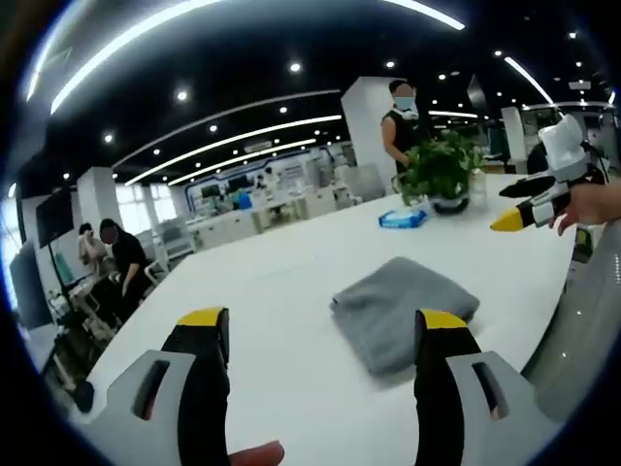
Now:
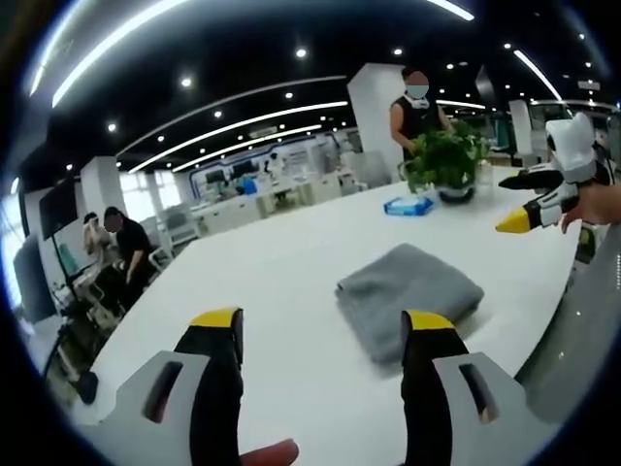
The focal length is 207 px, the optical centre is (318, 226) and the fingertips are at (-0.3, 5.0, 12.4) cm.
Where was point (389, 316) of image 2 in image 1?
[385, 327]
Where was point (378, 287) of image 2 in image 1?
[374, 300]
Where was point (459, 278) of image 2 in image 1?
[454, 288]
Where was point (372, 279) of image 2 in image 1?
[367, 292]
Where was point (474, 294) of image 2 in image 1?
[470, 304]
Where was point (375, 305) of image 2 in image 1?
[370, 317]
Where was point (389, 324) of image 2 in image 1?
[385, 335]
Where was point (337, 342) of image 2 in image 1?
[332, 355]
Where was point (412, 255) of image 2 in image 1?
[407, 268]
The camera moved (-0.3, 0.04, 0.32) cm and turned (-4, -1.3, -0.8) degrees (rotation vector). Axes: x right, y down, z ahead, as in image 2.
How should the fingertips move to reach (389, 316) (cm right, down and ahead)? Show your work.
Same point in image 1: (385, 327)
Lens distortion: too large to triangulate
Depth: about 25.7 cm
Right of the camera: about 9.9 cm
Down from the camera: about 12.5 cm
From the fingertips = (right, down, depth) - fingertips = (9.9, 12.5, 25.7) - (-0.3, 5.0, 12.4) = (10.2, 7.5, 13.3) cm
Is that point where the fingertips would close? no
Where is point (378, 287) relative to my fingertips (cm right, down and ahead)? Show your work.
Same point in image 1: (374, 300)
Lens distortion: small
Corrected for the turn = (374, 300) rotated by (4, 1.3, 0.8) degrees = (377, 285)
Disparity in y = 285 - 287 = -2 px, too small to triangulate
Depth: about 29.9 cm
Right of the camera: about 9.3 cm
Down from the camera: about 9.4 cm
From the fingertips = (right, down, depth) - fingertips = (9.3, 9.4, 29.9) - (-0.3, 5.0, 12.4) = (9.6, 4.4, 17.5) cm
Is that point where the fingertips would close? no
